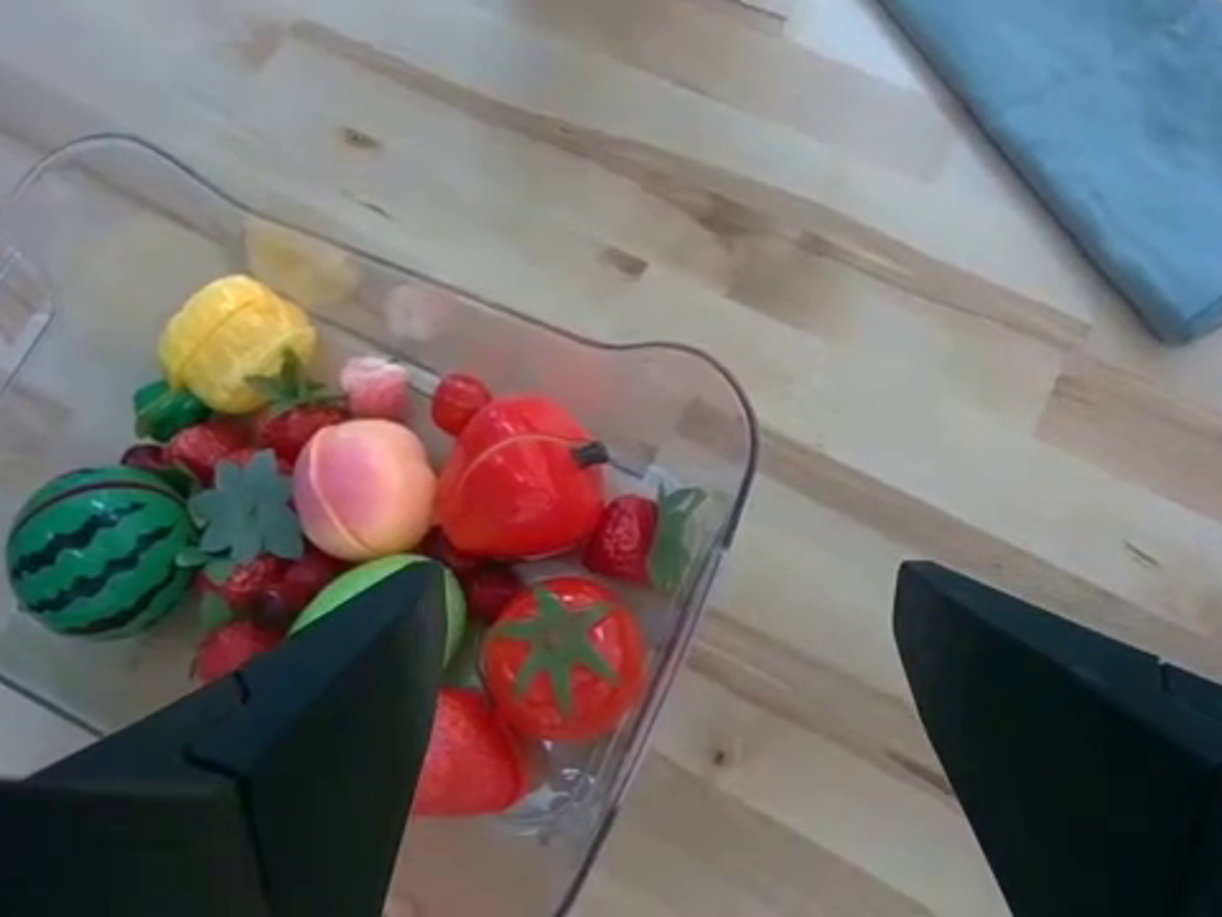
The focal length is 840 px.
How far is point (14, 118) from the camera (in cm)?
41.1
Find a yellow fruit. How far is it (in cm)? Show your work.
Position in the image: (238, 327)
Edges: (201, 401), (271, 291)
Size in the image = sqrt((271 - 201)^2 + (401 - 291)^2) = 130 px
Real size ≈ 5.0 cm
Distance = focal length * real size / size in the image = 840 * 5.0 / 130 = 32.3 cm
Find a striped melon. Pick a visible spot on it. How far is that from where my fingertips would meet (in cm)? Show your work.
Where the fingertips would meet: at (695, 599), depth ≈ 10.9 cm
Striped melon: at (100, 533), depth ≈ 28.0 cm
Ahead = object depth - fingertip depth = 28.0 - 10.9 = 17.1 cm
Right of the fingertips ≈ -18.5 cm
Down from the fingertips ≈ 0.7 cm
Distance = sqrt(ahead^2 + right^2 + down^2) = sqrt(17.1^2 + (-18.5)^2 + 0.7^2) = 25.2 cm
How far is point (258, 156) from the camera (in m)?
0.394
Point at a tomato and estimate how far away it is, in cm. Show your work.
Position in the image: (563, 645)
Edges: (482, 658), (645, 658)
Size in the image = 645 - 482 = 163 px
Real size ≈ 5.4 cm
Distance = focal length * real size / size in the image = 840 * 5.4 / 163 = 27.8 cm
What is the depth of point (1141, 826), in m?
0.066
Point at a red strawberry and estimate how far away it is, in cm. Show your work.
Position in the image: (474, 767)
Edges: (470, 691), (470, 813)
Size in the image = 813 - 691 = 122 px
Real size ≈ 3.8 cm
Distance = focal length * real size / size in the image = 840 * 3.8 / 122 = 26.2 cm
